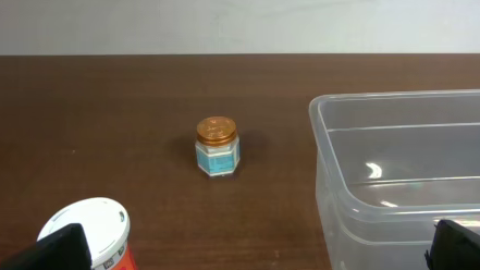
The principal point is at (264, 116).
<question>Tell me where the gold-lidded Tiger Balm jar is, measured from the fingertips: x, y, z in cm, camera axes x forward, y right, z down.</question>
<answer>(24.5, -4.3, -0.4)</answer>
